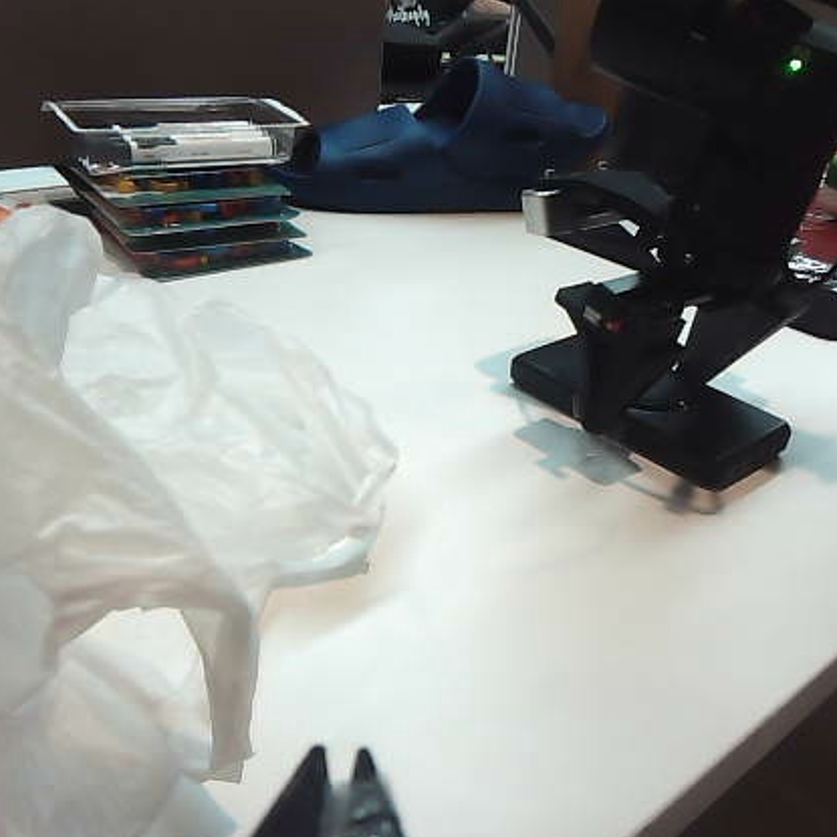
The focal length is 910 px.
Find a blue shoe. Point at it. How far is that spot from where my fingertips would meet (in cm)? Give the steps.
Where the fingertips would meet: at (337, 782), depth ≈ 9.5 cm
Blue shoe: at (450, 142), depth ≈ 78.6 cm
Forward = object depth - fingertip depth = 78.6 - 9.5 = 69.1 cm
Right of the fingertips ≈ 3.0 cm
Down from the fingertips ≈ -27.3 cm
Total distance = √(forward² + right² + down²) = √(69.1² + 3.0² + (-27.3)²) = 74.4 cm
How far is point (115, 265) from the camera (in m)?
0.63
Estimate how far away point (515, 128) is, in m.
0.80
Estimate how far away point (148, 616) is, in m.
0.33
